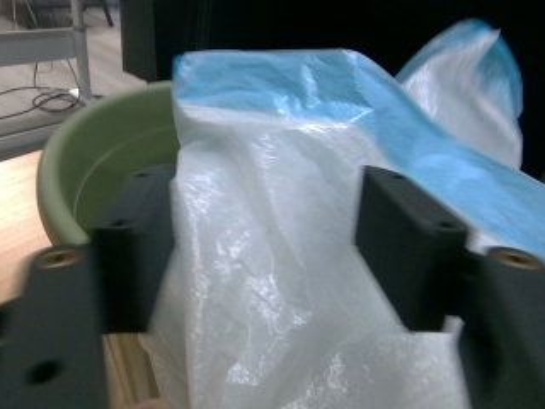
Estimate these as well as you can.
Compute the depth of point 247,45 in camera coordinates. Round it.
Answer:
Around 64 in.
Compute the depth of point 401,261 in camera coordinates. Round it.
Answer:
Around 3 in.
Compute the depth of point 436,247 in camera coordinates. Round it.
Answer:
Around 3 in.
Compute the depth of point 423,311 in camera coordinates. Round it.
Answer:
Around 3 in.
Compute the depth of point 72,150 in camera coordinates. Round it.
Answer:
Around 7 in.
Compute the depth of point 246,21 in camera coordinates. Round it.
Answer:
Around 61 in.
